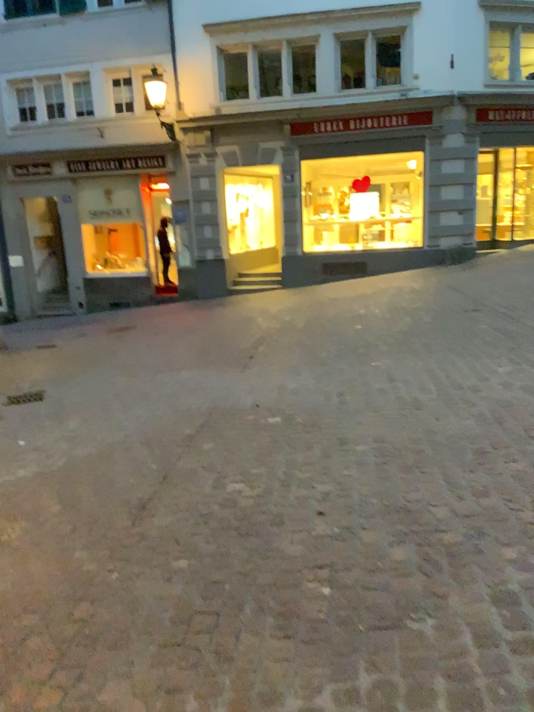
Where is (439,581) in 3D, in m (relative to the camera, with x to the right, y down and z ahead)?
(0.61, 0.82, 2.10)

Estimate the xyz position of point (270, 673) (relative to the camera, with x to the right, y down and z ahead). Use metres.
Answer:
(0.01, 0.99, 1.81)

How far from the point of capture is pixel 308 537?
2574 mm

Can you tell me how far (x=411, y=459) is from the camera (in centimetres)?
325

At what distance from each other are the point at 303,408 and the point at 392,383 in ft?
2.58

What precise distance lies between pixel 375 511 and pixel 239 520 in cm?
65

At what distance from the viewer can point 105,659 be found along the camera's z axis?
78.4 inches

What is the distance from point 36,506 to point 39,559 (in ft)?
2.24

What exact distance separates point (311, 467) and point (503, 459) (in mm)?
1016

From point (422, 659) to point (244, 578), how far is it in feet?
2.64

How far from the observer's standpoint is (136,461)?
12.9 feet

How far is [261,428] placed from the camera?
4.23m

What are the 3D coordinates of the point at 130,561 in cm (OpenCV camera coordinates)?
(-60, 95, 263)

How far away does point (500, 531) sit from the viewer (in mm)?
2369

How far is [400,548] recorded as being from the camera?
7.74ft

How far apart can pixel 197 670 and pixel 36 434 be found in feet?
11.3

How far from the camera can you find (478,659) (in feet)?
5.60

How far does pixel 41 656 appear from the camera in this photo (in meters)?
2.07
